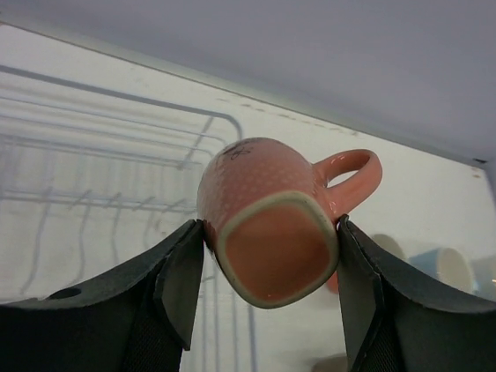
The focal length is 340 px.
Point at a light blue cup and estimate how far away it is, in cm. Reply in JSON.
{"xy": [445, 264], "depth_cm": 52.1}
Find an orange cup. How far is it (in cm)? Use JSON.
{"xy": [269, 209], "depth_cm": 12.0}
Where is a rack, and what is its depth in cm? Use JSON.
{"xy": [102, 165], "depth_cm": 40.8}
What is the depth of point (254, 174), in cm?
12.8
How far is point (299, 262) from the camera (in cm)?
12.6
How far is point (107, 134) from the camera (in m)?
0.426
